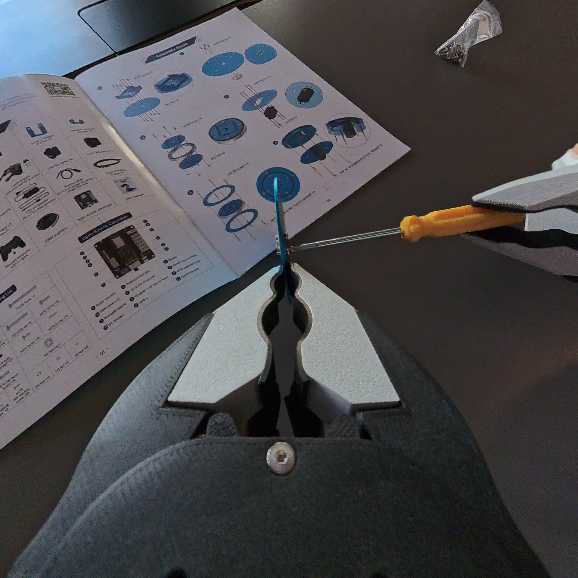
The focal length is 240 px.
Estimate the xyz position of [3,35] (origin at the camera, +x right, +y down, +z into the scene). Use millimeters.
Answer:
(-319, -284, 271)

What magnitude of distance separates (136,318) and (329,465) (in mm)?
164

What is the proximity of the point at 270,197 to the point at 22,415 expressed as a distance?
23.3 cm

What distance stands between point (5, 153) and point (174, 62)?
187 millimetres

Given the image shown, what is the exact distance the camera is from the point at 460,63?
0.280 m

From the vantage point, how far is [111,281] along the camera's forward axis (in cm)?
17.4

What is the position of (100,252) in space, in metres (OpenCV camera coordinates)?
(-0.139, -0.027, 0.179)

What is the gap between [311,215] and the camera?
8.38 inches

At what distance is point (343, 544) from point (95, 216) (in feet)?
0.781

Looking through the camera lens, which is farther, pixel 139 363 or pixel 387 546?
pixel 139 363

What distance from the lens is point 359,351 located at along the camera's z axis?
7.9 cm

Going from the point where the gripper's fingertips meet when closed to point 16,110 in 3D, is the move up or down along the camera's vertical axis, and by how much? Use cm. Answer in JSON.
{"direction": "up", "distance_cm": 14.1}

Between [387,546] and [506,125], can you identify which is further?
[506,125]

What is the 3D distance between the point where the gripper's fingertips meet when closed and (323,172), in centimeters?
12.6

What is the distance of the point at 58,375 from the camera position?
159mm

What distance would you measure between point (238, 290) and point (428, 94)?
0.298 metres

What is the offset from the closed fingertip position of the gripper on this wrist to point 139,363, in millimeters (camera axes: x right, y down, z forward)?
(-103, 66, 16)

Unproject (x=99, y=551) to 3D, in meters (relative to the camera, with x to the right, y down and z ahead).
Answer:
(-0.031, 0.042, 0.039)

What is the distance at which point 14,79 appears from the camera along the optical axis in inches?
8.80

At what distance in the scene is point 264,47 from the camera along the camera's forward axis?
28.0cm

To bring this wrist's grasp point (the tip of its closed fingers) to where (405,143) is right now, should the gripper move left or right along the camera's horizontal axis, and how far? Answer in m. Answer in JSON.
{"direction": "right", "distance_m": 0.118}

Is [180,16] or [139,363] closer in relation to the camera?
[139,363]

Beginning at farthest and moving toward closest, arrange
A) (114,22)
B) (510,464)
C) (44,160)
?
(114,22)
(44,160)
(510,464)

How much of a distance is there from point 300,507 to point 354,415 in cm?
2.5

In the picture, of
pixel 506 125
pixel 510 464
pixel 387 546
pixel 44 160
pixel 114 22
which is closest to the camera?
pixel 387 546

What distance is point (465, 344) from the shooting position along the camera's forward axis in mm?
183

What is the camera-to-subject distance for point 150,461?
0.050 metres
